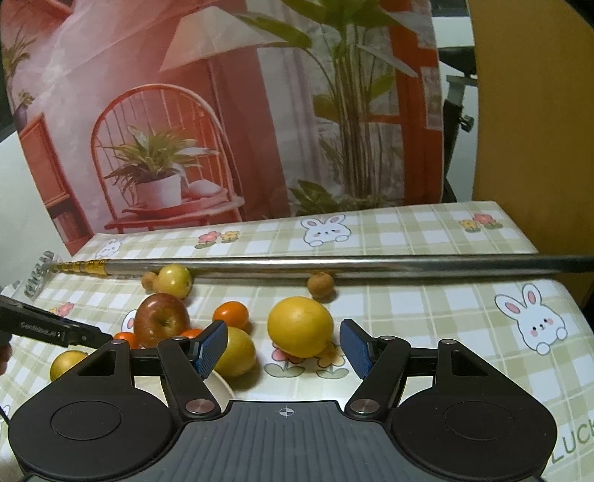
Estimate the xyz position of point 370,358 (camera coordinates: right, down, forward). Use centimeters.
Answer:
(2.7, 4.3, 9.5)

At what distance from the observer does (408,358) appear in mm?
82

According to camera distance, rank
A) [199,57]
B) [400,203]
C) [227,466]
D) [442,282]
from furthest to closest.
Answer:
[400,203] > [199,57] > [442,282] > [227,466]

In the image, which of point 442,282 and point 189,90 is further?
point 189,90

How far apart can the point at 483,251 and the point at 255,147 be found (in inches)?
20.29

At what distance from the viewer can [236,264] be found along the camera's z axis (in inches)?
14.01

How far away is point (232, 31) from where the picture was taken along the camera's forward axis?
466mm

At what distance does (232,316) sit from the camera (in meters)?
0.275

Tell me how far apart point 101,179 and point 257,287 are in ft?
2.136

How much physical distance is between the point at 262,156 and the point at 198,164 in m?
0.161

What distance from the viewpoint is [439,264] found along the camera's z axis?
0.294 metres

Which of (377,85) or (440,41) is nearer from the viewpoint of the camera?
(377,85)

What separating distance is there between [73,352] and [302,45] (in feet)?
2.146

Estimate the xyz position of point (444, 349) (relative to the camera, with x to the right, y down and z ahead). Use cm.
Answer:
(4.9, 3.5, 7.9)

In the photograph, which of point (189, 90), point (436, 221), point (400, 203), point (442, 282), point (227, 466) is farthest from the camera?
point (400, 203)

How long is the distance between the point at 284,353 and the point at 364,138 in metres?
0.505

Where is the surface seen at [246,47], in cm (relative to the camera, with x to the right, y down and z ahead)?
(-10.2, -41.6, 48.8)

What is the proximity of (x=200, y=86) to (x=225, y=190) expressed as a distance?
27.2 cm

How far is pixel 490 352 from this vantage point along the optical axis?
0.682 ft

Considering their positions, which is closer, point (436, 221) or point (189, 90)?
point (436, 221)

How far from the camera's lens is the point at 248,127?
59.7cm

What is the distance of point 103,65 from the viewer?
1.568 feet

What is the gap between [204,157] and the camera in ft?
2.093
